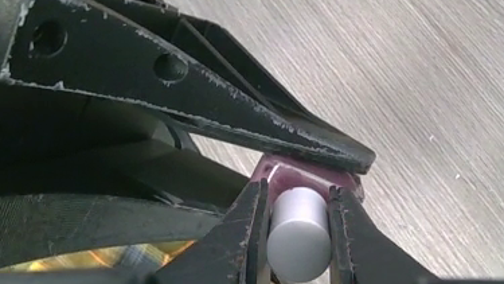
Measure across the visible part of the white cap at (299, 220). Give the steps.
Physical span ≈ 2.4 cm
Opposite edges: (299, 187), (299, 281)
Span in the image = 281 - 187 = 94 px
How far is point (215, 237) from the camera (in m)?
0.100
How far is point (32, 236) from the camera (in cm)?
12.6
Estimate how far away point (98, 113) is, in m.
0.158
